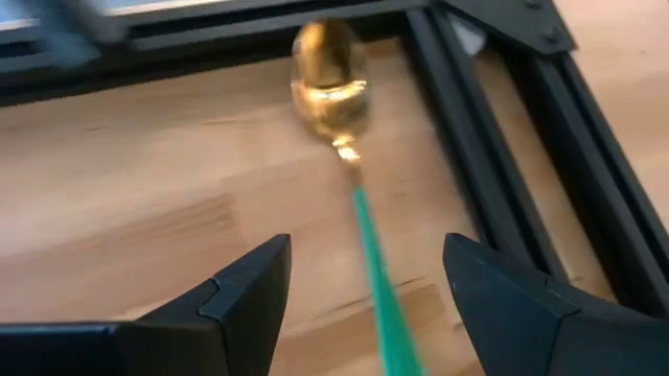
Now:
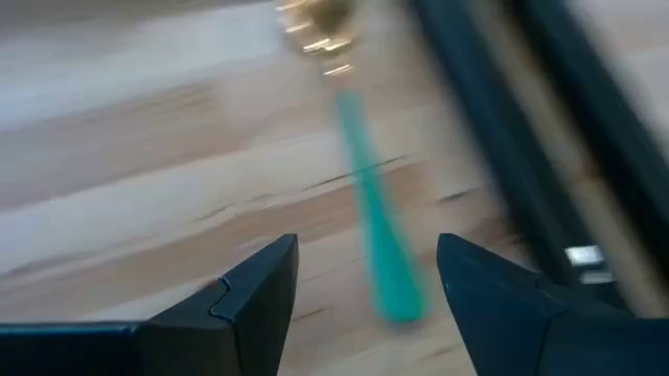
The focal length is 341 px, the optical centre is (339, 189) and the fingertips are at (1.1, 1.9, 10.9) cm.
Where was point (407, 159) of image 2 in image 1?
[424, 280]
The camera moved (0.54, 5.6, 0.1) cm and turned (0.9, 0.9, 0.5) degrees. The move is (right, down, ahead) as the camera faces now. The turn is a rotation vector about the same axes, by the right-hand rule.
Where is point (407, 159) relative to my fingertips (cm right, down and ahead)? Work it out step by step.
In image 1: (424, 280)
Lens distortion: small
Corrected for the turn = (424, 280) rotated by (-0.9, -0.9, -0.5) degrees = (419, 285)
Disparity in y = 285 - 159 = 126 px
Pixels from centre = 285 - 189 = 96 px
Depth = (focal length * move down - pixels from centre * move ahead) / disparity = (341 * 5.6 - 96 * 0.1) / 126 = (1909.6 - 9.6) / 126 = 1900 / 126 = 15.1 cm
Right of the camera = (x - centre x) * depth / focal length = (407 - 339) * 15.1 / 341 = 3.0 cm
Down from the camera = (y - centre y) * depth / focal length = (159 - 189) * 15.1 / 341 = -1.3 cm
From the fingertips = (right, down, depth) - fingertips = (3.0, -1.3, 15.1) - (1.1, 1.9, 10.9) = (1.9, -3.2, 4.2) cm
If I closed now, would that point be between the fingertips? no
